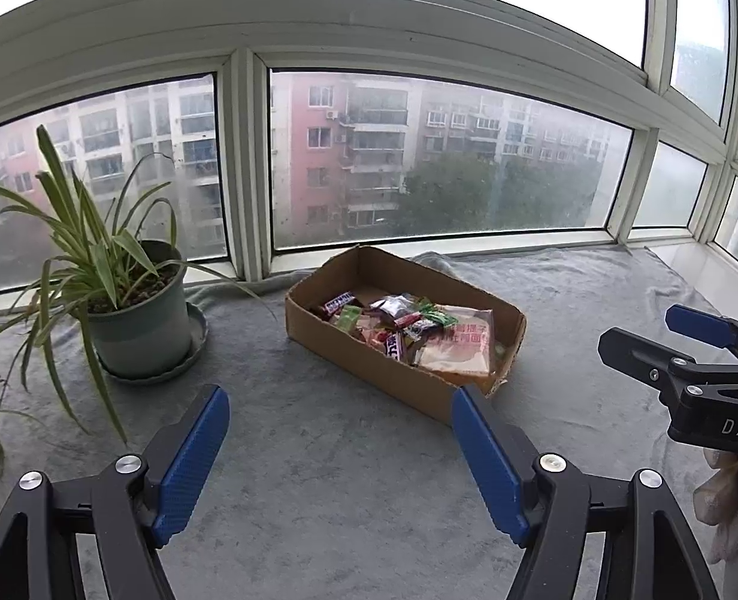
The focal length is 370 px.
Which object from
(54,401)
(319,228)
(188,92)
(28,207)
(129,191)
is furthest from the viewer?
(319,228)

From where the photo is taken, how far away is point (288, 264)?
559 mm

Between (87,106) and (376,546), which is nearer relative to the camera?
(376,546)

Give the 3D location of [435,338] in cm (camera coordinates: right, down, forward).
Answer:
(7.6, 4.5, 41.8)

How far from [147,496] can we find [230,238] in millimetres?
487

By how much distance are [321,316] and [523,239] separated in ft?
1.57

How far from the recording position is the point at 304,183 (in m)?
0.52

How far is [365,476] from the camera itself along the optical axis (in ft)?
1.03

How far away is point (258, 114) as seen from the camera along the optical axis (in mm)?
401

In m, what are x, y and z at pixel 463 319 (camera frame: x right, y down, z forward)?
(0.114, 0.024, 0.434)

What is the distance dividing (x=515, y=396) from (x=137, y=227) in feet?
1.82

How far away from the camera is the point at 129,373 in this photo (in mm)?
346

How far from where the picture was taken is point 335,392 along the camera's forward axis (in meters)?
0.39

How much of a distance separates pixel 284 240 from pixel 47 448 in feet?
1.49

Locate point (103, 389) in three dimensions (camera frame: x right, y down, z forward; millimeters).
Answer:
(-229, 81, 253)

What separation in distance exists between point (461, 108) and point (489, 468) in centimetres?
57.3

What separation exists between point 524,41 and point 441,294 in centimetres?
40.0

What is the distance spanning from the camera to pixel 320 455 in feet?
1.08

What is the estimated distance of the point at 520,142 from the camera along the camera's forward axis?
59.7 centimetres

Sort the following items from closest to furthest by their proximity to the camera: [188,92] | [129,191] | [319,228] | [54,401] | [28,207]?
[28,207]
[54,401]
[188,92]
[129,191]
[319,228]

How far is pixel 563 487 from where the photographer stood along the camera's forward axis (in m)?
0.07

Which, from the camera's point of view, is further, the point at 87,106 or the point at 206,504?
the point at 87,106

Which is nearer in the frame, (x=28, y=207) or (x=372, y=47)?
(x=28, y=207)
